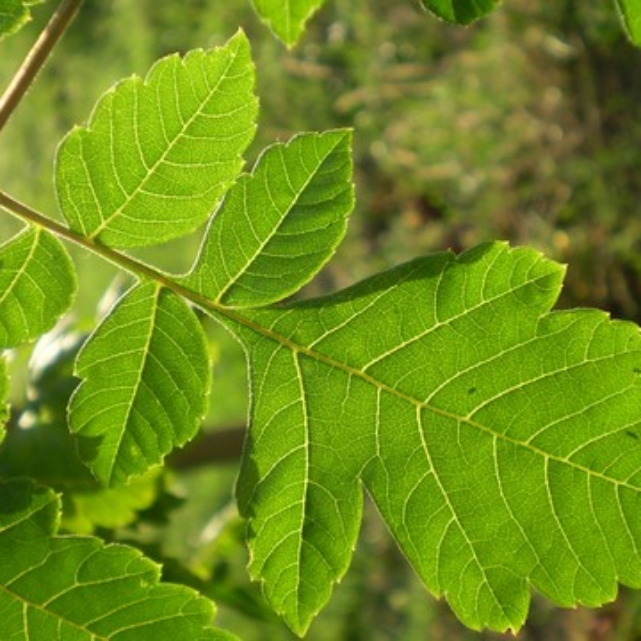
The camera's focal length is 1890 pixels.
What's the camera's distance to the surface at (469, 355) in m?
Depth: 0.226 m.

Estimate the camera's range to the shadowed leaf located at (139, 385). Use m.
Looks like 0.233 m.

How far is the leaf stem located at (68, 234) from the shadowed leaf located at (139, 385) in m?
~0.021 m

